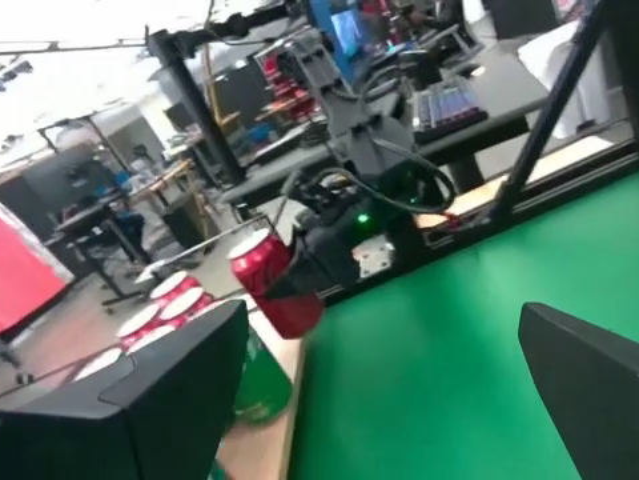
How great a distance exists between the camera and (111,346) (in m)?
3.466

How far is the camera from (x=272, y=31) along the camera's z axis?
1.157 m

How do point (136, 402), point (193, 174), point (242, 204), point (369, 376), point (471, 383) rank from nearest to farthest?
point (136, 402)
point (471, 383)
point (369, 376)
point (242, 204)
point (193, 174)

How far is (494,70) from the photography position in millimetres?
1175

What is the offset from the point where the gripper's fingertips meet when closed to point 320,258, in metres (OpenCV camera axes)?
(-0.016, -0.003, 0.301)

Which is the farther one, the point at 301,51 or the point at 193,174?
the point at 193,174

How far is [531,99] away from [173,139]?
4917mm

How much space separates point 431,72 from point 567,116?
56.45 inches

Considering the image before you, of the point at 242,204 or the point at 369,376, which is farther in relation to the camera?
the point at 242,204

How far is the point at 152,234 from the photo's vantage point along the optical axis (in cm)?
477.6

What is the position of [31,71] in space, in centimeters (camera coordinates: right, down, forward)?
(-302.4, -177.1, 470.1)

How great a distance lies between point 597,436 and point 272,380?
387mm

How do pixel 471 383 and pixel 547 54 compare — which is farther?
pixel 547 54

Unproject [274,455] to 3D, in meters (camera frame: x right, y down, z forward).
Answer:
(-0.041, 0.197, 0.395)

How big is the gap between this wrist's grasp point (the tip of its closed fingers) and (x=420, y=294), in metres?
0.486

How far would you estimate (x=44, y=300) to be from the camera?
5.021 m

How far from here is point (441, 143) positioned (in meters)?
0.872

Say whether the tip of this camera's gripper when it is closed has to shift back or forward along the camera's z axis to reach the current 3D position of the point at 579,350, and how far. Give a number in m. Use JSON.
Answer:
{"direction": "back", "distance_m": 0.030}

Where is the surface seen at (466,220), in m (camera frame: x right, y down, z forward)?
(0.223, -0.029, 0.641)

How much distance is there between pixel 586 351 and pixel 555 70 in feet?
9.439

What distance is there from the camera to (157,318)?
19.89 inches

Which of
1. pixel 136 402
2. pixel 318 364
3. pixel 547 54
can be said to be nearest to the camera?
pixel 136 402

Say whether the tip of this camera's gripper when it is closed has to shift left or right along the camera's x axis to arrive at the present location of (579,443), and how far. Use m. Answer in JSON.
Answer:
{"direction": "right", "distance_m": 0.034}

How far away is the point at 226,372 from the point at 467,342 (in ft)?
1.365

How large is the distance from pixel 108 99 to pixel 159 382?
567.7 cm

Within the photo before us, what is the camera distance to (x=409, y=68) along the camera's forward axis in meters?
1.776

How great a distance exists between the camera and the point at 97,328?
3992 mm
